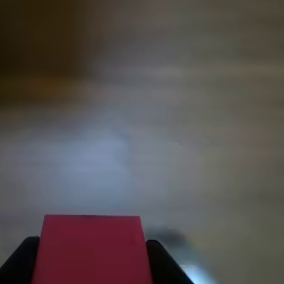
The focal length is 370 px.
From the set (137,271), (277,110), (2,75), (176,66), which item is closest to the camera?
(137,271)

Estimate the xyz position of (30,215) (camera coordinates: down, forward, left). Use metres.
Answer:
(0.039, 0.189, 0.059)

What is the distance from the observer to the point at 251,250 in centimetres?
23.1

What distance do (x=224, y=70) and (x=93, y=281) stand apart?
14.2cm

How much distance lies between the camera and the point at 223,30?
0.605 ft

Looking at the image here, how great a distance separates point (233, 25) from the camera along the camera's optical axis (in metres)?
0.18

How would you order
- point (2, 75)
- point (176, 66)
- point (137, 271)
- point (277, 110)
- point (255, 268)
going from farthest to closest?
point (255, 268), point (277, 110), point (176, 66), point (2, 75), point (137, 271)

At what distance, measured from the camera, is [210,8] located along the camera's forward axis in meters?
0.18

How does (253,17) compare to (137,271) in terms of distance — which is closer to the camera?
(137,271)

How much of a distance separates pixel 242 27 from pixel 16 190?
14.0 cm

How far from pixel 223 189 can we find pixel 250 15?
0.09 metres

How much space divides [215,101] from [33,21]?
0.10 metres

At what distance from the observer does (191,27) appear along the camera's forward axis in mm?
180

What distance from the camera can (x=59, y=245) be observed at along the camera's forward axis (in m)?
0.08

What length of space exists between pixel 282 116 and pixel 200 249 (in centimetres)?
8.7

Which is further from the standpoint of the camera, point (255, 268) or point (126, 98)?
point (255, 268)

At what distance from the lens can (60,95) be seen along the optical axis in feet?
0.57

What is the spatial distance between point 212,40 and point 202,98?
2.9 cm

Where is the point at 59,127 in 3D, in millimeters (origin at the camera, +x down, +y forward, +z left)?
(-7, 179, 41)

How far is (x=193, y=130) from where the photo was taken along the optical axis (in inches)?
7.75

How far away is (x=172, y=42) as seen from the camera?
0.18 m

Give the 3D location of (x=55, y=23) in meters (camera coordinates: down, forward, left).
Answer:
(-0.055, 0.163, 0.040)

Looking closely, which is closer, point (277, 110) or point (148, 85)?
point (148, 85)
